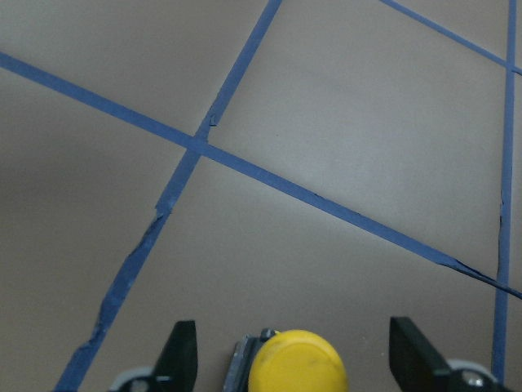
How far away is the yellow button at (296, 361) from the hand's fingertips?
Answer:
~2.9 cm
